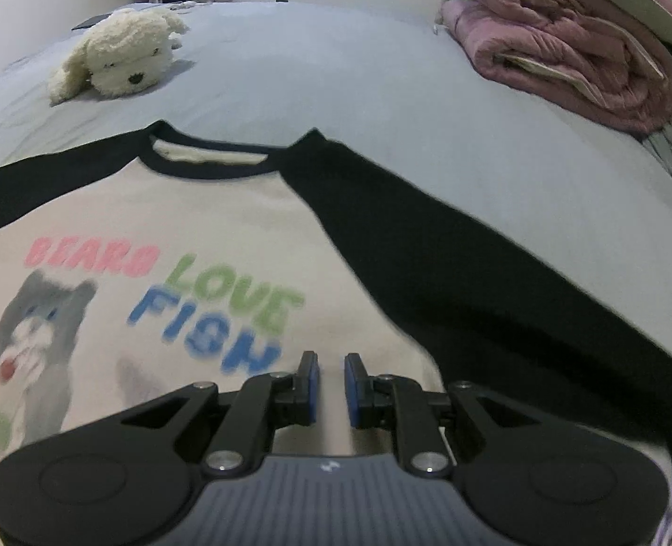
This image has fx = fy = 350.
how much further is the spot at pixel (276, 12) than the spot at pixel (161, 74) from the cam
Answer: Roughly 41.9 centimeters.
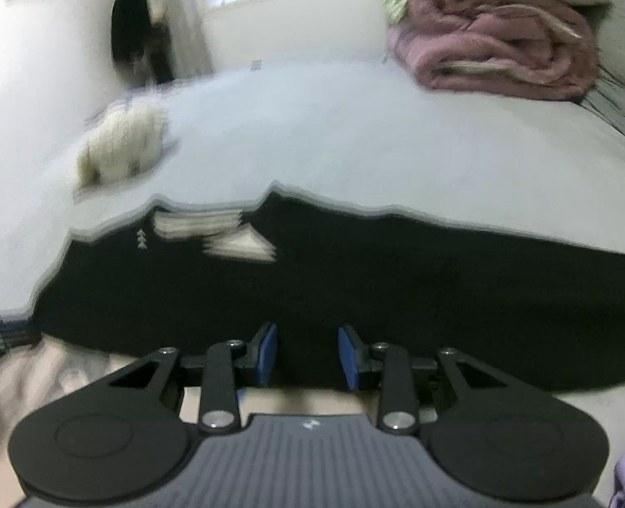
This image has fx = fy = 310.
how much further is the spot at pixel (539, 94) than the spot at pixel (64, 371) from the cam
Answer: Roughly 31.0 centimeters.
